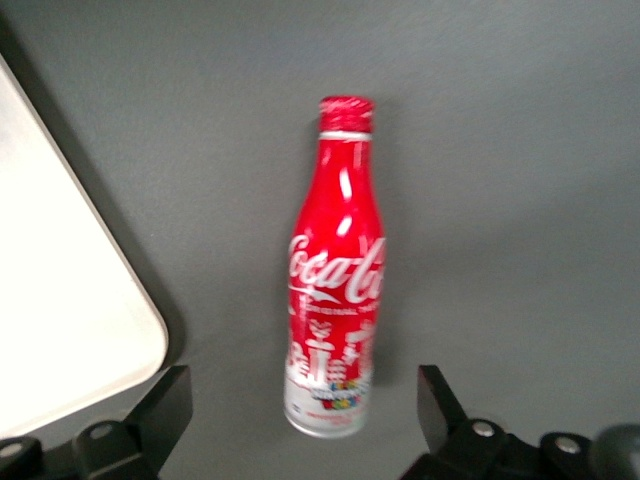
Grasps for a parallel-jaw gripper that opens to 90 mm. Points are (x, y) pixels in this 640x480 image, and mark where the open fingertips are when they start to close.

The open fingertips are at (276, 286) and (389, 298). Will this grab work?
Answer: Yes

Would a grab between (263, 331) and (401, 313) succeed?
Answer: Yes

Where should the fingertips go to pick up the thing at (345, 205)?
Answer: [[272, 264], [398, 271]]

